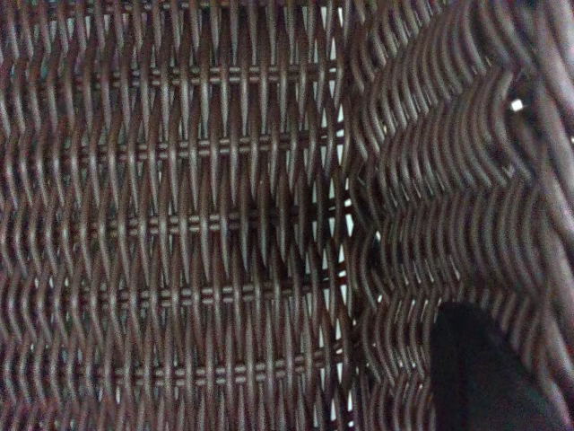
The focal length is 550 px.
(1) In the actual world, the surface at 291,409 is how far from the surface at 332,369? No need to be exact. Don't use digits.
Solution: Nineteen millimetres.
(2) How far does the surface at 291,409 lie from the point of view of this shot? No need to be exact. Don't use digits.
Solution: One hundred ninety-two millimetres.
(3) Give me the depth of the surface at 279,321. No need to be exact. Don't use digits.
Solution: One hundred ninety-seven millimetres.
